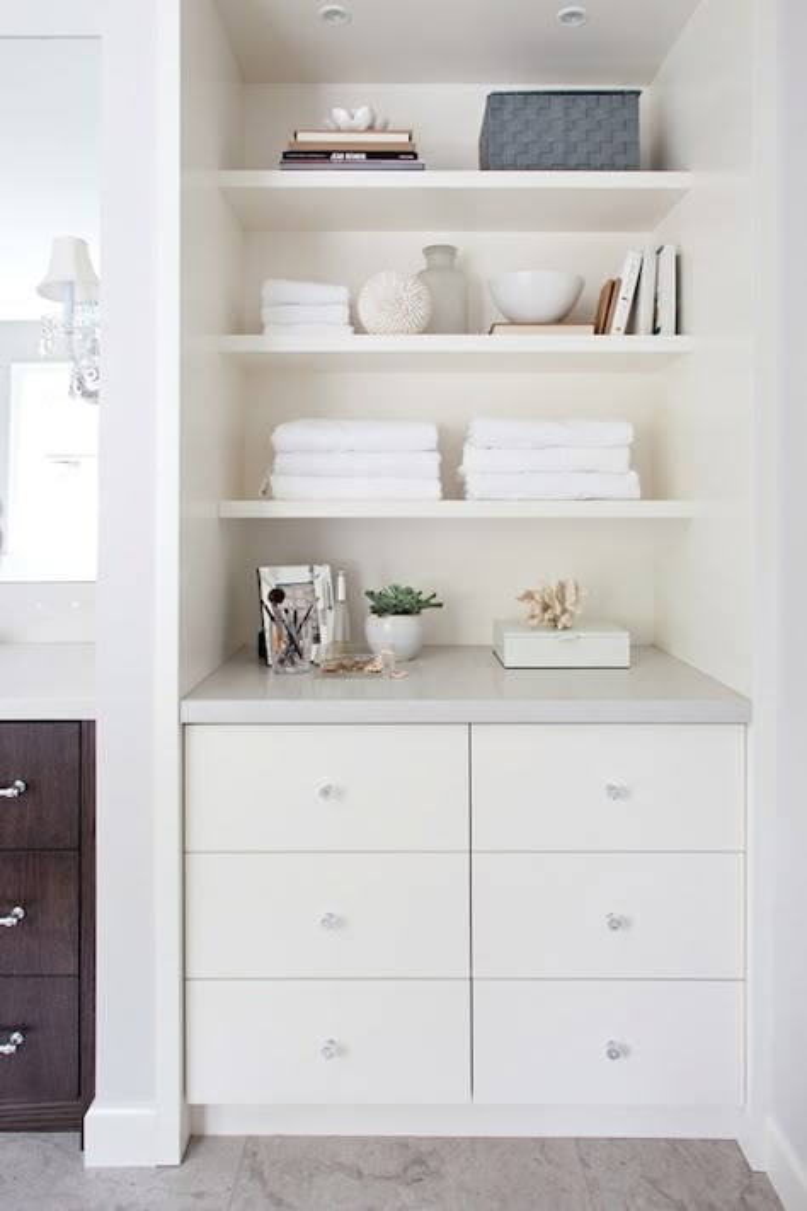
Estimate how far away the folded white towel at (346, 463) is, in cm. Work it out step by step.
Edges: (272, 467), (441, 464)
Actual span ≈ 37.6 cm
Span in the image = sqrt((441 - 272)^2 + (467 - 464)^2) = 169 px
Focal length ≈ 880 px
Depth = focal length * actual span / span in the image = 880 * 37.6 / 169 = 195.8 cm
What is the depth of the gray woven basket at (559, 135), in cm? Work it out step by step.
Edges: (480, 130), (640, 130)
Actual span ≈ 35.9 cm
Span in the image = 640 - 480 = 160 px
Depth = focal length * actual span / span in the image = 880 * 35.9 / 160 = 197.4 cm
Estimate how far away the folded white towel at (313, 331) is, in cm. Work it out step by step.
Edges: (262, 331), (353, 332)
Actual span ≈ 20.6 cm
Span in the image = sqrt((353 - 262)^2 + (332 - 331)^2) = 91 px
Depth = focal length * actual span / span in the image = 880 * 20.6 / 91 = 199.2 cm
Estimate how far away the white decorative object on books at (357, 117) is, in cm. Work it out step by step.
Edges: (326, 120), (387, 120)
Actual span ≈ 13.6 cm
Span in the image = 387 - 326 = 61 px
Depth = focal length * actual span / span in the image = 880 * 13.6 / 61 = 196.2 cm
